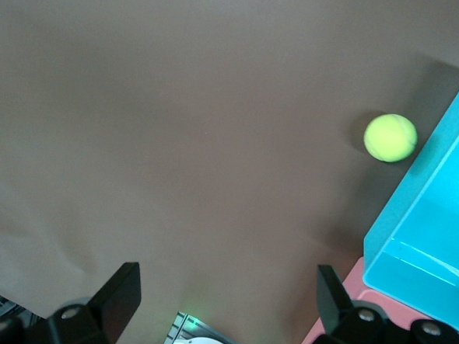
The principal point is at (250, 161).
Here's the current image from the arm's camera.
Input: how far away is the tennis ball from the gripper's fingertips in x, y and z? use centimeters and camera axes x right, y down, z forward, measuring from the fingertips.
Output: (20.2, -9.3, 24.7)
